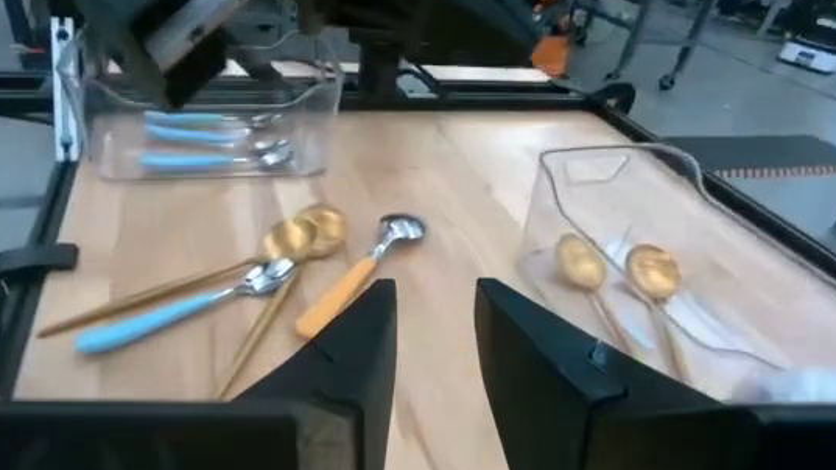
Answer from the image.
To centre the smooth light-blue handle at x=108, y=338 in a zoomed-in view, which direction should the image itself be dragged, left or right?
right
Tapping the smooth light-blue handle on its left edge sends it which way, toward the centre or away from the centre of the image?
toward the centre
